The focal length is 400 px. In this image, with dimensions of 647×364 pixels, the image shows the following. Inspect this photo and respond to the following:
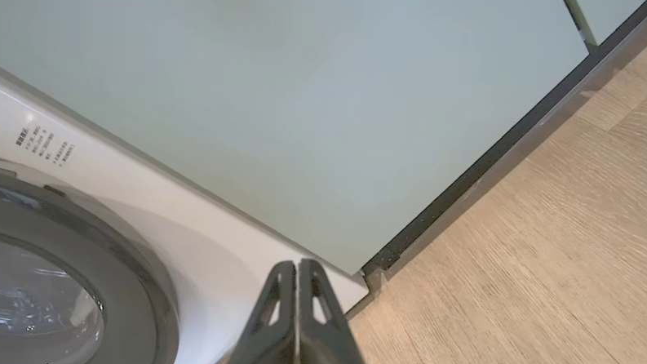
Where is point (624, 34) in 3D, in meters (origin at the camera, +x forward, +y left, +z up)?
(0.496, -0.356, 0.174)

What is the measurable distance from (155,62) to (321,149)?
18.6 centimetres

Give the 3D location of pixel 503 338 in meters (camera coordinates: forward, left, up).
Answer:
(0.450, -0.206, -0.180)

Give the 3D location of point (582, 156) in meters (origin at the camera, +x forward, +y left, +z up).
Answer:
(0.513, -0.321, 0.031)

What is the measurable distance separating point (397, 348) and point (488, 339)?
126 millimetres

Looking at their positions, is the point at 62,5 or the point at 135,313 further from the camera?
the point at 135,313

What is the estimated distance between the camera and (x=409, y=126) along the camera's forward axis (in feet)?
1.519

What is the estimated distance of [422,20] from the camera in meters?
0.407

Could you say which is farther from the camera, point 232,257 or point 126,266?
point 232,257

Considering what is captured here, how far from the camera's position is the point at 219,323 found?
53.9 centimetres

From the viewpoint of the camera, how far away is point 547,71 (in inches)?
18.92

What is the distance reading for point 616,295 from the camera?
0.399m

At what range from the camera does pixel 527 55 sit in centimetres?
46.2

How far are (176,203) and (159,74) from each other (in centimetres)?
13.8

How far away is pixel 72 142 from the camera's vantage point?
0.361 m

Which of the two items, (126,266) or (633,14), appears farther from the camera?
(633,14)

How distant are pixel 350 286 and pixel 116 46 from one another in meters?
0.423

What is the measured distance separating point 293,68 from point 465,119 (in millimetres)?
216

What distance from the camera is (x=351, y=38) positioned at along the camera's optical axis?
394mm

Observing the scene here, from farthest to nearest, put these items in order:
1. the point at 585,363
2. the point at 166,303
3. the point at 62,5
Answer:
the point at 166,303, the point at 585,363, the point at 62,5

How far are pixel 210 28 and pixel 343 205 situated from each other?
247mm

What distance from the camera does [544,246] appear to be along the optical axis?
47.9 cm

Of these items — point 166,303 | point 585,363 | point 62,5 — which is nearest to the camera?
point 62,5
